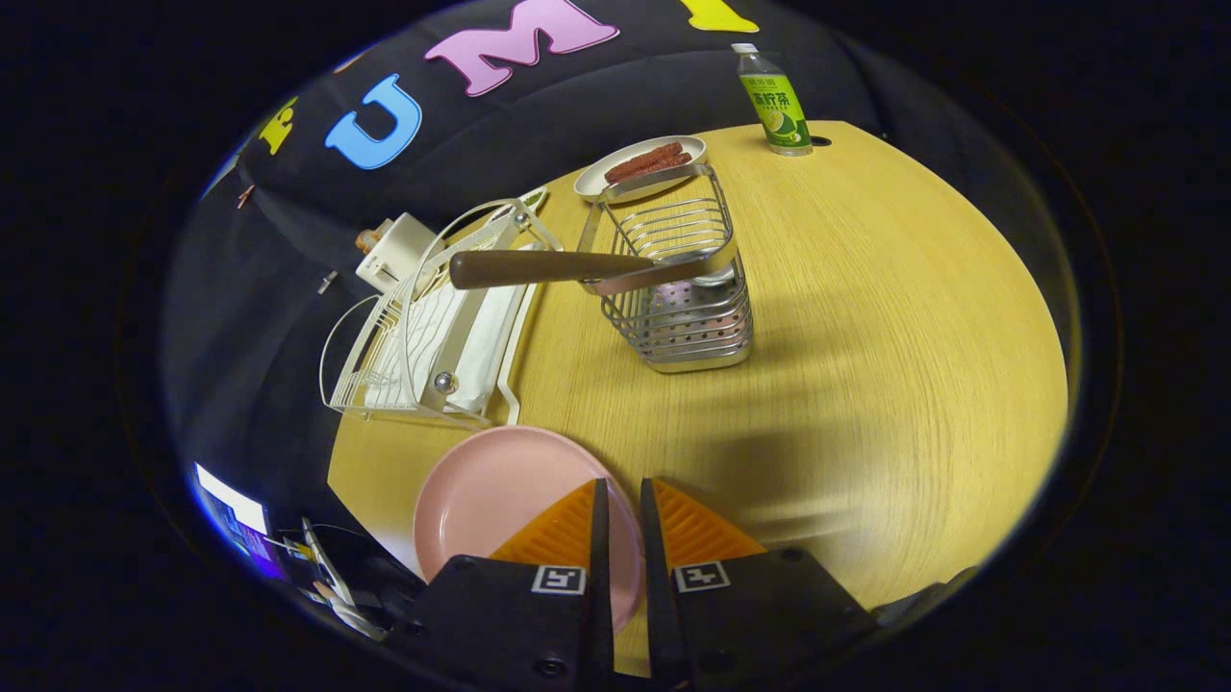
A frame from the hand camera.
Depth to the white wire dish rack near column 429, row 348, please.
About 37.8 centimeters
